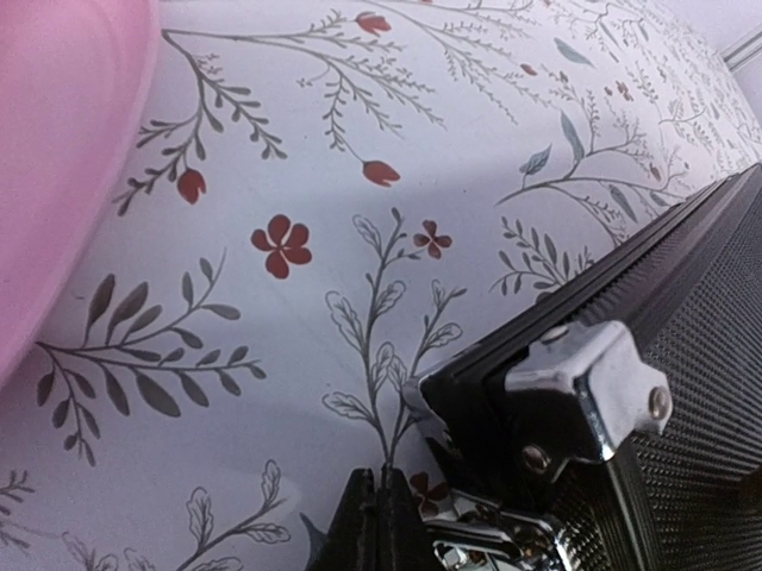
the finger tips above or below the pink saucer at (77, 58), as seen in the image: Below.
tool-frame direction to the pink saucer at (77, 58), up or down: Up.
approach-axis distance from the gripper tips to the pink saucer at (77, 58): 50 mm.
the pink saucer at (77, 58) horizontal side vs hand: Left.
